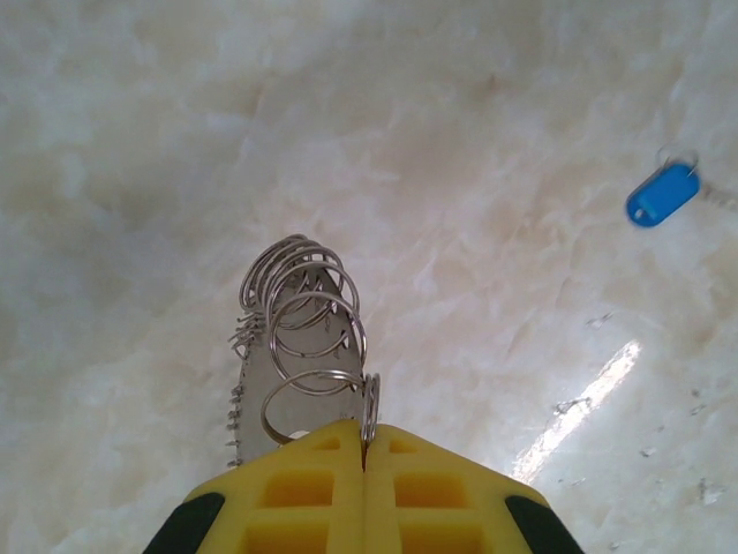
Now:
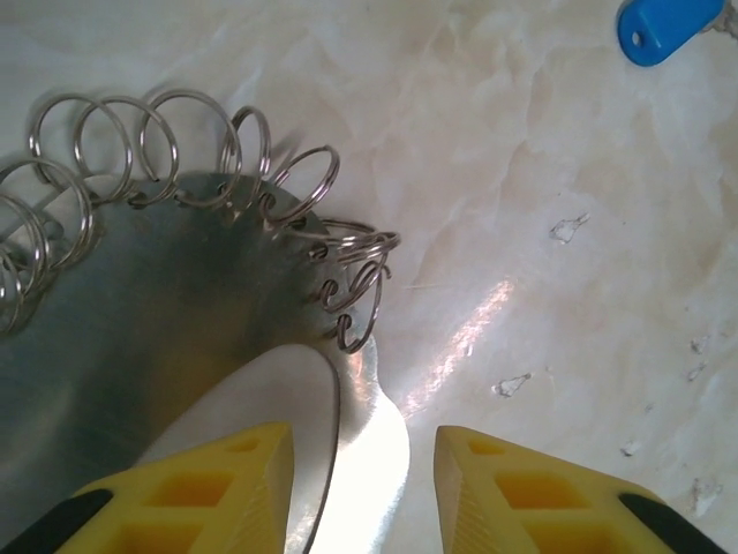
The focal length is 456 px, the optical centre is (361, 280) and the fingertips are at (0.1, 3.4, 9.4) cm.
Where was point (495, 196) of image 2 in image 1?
[552, 306]
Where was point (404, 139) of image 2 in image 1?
[502, 281]
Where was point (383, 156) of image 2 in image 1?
[491, 290]
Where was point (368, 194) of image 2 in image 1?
[484, 309]
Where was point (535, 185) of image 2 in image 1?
[576, 299]
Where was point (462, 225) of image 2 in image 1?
[534, 322]
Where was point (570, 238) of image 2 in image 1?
[600, 326]
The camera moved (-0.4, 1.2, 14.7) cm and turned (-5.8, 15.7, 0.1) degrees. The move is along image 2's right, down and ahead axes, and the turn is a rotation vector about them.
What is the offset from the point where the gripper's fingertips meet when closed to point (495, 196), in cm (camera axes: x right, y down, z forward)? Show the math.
Same point in image 1: (552, 306)
Lens distortion: small
With the camera's turn undone = (552, 306) rotated by (5.8, -15.7, -0.1) degrees = (417, 259)
Shift in x = 417 - 495 = -78 px
Pixels from centre = 417 - 361 = 56 px
Depth = (focal length · move right - pixels from centre · move ahead) / shift = (456 · (-0.4) - 56 · 14.7) / (-78) = (-182.4 - 823.2) / (-78) = -1005.6 / (-78) = 12.9 cm
Right of the camera = (x - centre x) · depth / focal length = (495 - 361) · 12.9 / 456 = 3.8 cm
Down from the camera = (y - centre y) · depth / focal length = (196 - 280) · 12.9 / 456 = -2.4 cm
From the fingertips = (right, down, depth) - fingertips = (3.8, -2.4, 12.9) - (0.1, 3.4, 9.4) = (3.7, -5.8, 3.5) cm
Would closing now pinch that exact spot? no
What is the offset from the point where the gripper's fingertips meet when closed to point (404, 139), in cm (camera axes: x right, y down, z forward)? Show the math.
Same point in image 1: (502, 281)
Lens distortion: small
With the camera's turn undone = (502, 281) rotated by (5.8, -15.7, -0.1) degrees = (373, 235)
Shift in y = 235 - 139 = 96 px
Pixels from centre = 235 - 280 = -45 px
Depth = (focal length · move down - pixels from centre · move ahead) / shift = (456 · 1.2 - (-45) · 14.7) / 96 = (547.2 - (-661.5)) / 96 = 1208.7 / 96 = 12.6 cm
Right of the camera = (x - centre x) · depth / focal length = (404 - 361) · 12.6 / 456 = 1.2 cm
Down from the camera = (y - centre y) · depth / focal length = (139 - 280) · 12.6 / 456 = -3.9 cm
From the fingertips = (right, down, depth) - fingertips = (1.2, -3.9, 12.6) - (0.1, 3.4, 9.4) = (1.1, -7.3, 3.2) cm
Would closing now pinch that exact spot? no
